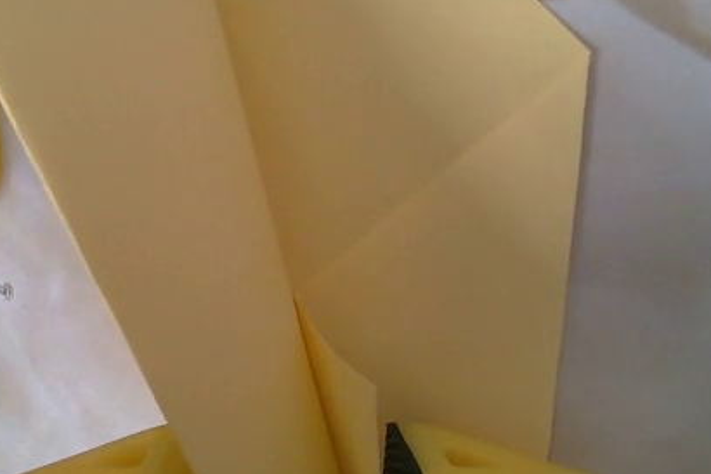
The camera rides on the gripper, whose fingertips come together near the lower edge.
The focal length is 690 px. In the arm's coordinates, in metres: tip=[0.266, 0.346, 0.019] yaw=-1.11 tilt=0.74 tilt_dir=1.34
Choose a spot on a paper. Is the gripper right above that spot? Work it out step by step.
Paper: pixel (280, 91)
Going straight down, the gripper lands at: (297, 456)
Error right in the picture ≈ -0.008 m
Error up in the picture ≈ 0.051 m
Picture right, in the arm's axes = (cos(yaw), sin(yaw)) = (cos(-1.11), sin(-1.11)) = (0.445, -0.896)
Picture up, in the arm's axes = (-sin(yaw), cos(yaw)) = (0.896, 0.445)
Move = error right × picture right + error up × picture up = -0.008 × (0.445, -0.896) + 0.051 × (0.896, 0.445) = (0.042, 0.030) m
Goal = tip + move = (0.266, 0.346) + (0.042, 0.030) = (0.308, 0.376) m
Distance to move = √(0.042² + 0.030²) = 0.052 m
Lined up (within 0.02 m)? 0.052 ≥ 0.02, so no
